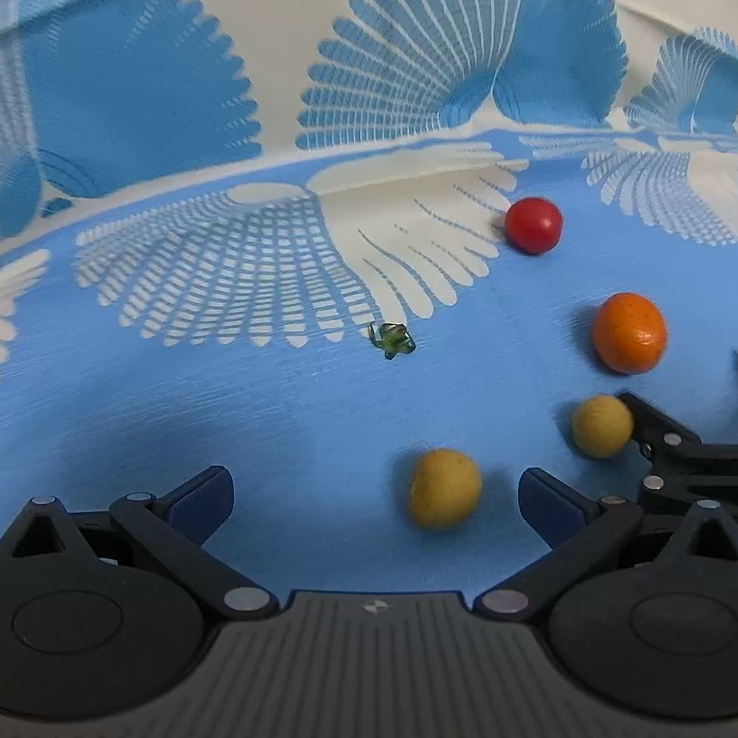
Query: What's the minimum gripper opening that fits around the yellow-green fruit seen at (445, 483)?
Result: roughly 2.4 cm
Query: What depth does the camera see the tiny green scrap at?
Result: roughly 18.9 cm
Query: the orange seen at (628, 331) or the yellow-green fruit seen at (445, 483) nearer to camera
Result: the yellow-green fruit
Query: Find the depth of the red fruit seen at (533, 221).
Result: roughly 21.0 cm
